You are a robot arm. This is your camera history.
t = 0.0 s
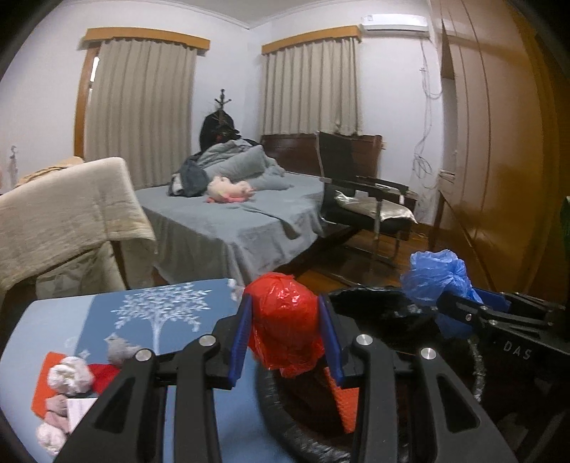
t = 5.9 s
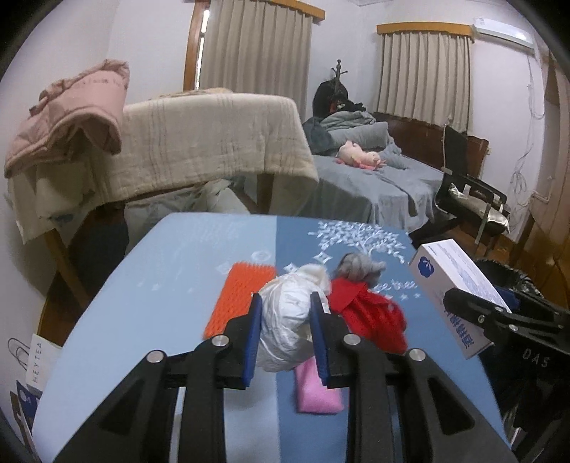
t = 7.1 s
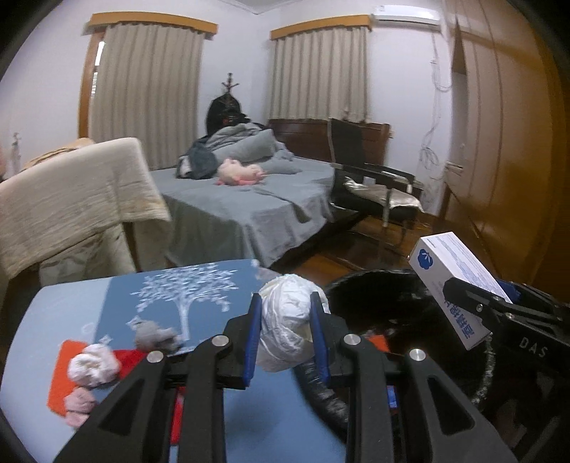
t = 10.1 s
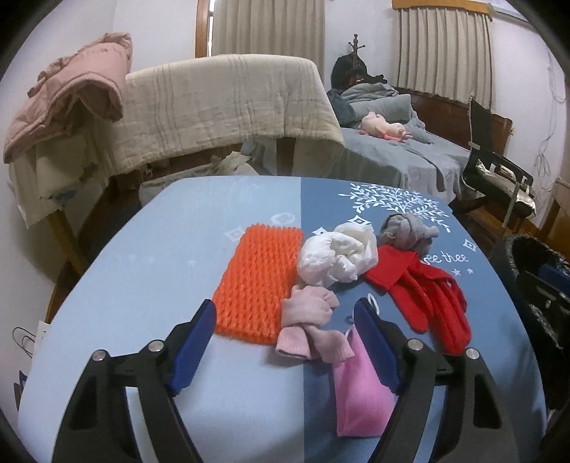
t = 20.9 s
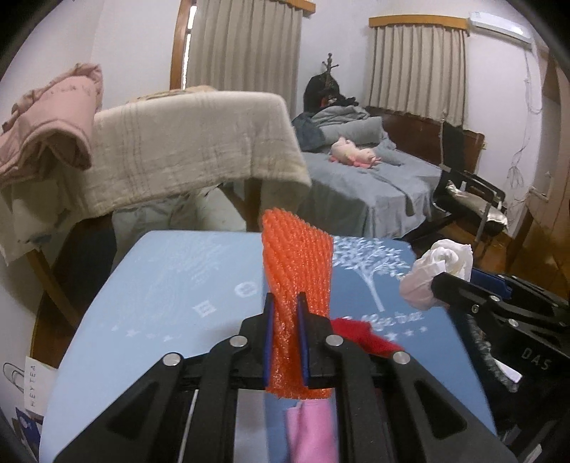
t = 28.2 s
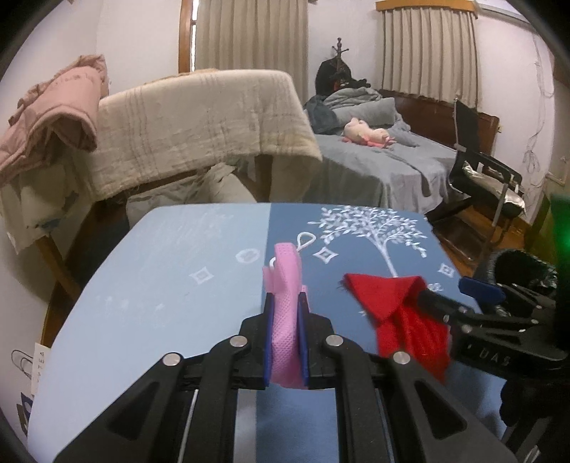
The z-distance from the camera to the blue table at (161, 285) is 24 cm.
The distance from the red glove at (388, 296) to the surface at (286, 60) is 293 cm.
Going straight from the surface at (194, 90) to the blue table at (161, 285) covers 49 cm.
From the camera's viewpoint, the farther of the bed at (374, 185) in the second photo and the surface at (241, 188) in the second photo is the surface at (241, 188) in the second photo.
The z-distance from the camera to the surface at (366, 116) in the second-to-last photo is 143 cm.
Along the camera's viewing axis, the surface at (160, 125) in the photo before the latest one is 42 cm out.
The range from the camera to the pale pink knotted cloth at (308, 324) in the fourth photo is 14 cm.
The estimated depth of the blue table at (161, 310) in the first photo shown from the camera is 34 cm.
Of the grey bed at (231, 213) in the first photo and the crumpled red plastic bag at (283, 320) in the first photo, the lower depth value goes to the crumpled red plastic bag.
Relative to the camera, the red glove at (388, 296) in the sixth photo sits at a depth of 21 cm.
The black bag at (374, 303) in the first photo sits 38 cm from the camera.
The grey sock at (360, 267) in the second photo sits 29 cm from the camera.
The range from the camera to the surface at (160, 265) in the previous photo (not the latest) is 33 cm.
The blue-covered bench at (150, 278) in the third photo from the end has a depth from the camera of 20 cm.
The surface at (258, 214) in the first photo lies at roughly 106 cm from the camera.
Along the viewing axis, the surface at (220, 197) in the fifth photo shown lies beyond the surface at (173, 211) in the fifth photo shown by 27 cm.
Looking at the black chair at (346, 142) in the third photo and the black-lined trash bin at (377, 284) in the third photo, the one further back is the black chair.
